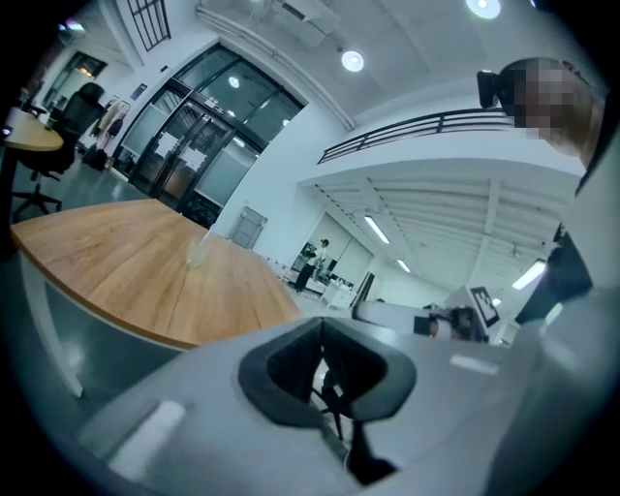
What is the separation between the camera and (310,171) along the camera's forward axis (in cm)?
316.4

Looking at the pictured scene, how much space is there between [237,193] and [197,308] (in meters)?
3.227

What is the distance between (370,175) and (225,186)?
10.017 ft

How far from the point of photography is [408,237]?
123.70 inches

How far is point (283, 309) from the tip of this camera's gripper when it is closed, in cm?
52.1

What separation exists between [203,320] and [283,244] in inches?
135.30

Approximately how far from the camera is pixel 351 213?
4.049 metres

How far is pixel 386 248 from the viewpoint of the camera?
188.35 inches

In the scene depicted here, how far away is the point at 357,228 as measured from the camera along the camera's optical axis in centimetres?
471.9

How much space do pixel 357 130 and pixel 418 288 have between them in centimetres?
552.7

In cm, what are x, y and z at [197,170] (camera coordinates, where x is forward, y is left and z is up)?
(252.1, 257.1, 167.5)

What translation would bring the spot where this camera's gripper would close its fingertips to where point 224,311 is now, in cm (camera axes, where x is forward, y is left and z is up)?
(23.9, 25.5, -13.0)

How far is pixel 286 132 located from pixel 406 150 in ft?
9.724

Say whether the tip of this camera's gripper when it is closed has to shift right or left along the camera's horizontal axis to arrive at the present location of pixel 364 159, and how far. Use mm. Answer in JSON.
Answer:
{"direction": "right", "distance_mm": 701}

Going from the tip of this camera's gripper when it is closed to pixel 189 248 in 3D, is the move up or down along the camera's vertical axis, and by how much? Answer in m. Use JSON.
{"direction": "up", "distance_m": 0.040}

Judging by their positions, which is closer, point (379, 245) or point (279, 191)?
point (279, 191)

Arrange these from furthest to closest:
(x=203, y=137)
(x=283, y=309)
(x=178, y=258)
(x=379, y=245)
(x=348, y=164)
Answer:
(x=379, y=245), (x=203, y=137), (x=348, y=164), (x=283, y=309), (x=178, y=258)

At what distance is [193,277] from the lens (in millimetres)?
386

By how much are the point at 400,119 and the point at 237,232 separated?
4.020 m

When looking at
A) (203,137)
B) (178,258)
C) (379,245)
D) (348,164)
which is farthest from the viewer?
(379,245)

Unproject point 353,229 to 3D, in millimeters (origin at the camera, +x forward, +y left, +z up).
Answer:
(4678, -1300, 538)

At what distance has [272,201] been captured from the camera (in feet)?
10.788

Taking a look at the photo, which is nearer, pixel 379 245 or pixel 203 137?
pixel 203 137

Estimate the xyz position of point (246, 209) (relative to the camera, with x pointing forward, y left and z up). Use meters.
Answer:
(3.011, 1.471, 0.790)

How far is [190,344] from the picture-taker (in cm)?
19.8

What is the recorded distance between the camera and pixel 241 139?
281.6 centimetres

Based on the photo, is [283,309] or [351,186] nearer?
[283,309]
